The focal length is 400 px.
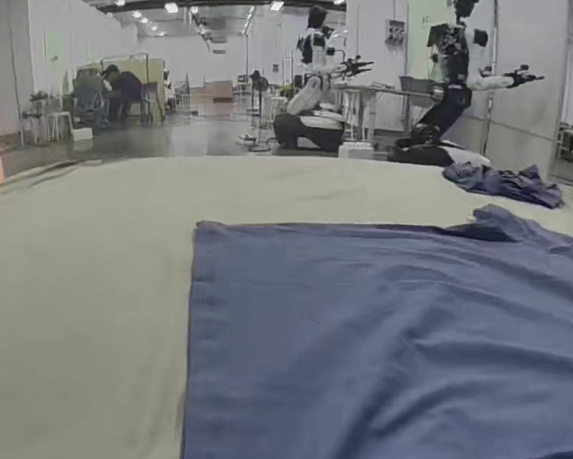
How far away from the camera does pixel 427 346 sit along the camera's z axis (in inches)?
11.88

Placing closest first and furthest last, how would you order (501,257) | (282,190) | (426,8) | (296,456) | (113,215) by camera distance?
(296,456) → (501,257) → (113,215) → (282,190) → (426,8)

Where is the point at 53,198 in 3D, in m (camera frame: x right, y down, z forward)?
(-0.451, -0.077, 0.708)

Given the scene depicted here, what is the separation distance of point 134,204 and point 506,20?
383.7 centimetres

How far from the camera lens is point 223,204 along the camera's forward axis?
655mm

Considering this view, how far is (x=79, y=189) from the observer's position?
77.3 cm

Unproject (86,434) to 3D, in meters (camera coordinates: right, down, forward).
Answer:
(-0.115, 0.115, 0.190)

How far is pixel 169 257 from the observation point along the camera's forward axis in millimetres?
441

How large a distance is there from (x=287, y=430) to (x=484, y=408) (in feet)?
0.458

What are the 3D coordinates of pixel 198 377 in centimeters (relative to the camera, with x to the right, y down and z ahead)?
(-5.7, 9.7, 24.8)

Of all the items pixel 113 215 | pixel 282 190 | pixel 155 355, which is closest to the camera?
pixel 155 355

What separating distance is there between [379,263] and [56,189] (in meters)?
0.696

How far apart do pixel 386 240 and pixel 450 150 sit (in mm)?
2548

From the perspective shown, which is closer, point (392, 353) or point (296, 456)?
point (296, 456)

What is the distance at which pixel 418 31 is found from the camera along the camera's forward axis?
4.229 metres

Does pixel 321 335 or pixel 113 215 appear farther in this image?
pixel 113 215

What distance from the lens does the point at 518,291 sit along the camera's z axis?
41.3cm

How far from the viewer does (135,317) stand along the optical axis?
0.316 metres

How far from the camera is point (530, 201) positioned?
910 mm

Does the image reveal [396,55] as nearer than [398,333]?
No

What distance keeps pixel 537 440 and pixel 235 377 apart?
21.1 cm

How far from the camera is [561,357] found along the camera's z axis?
0.287 metres

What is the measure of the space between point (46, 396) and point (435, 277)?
39.2 cm
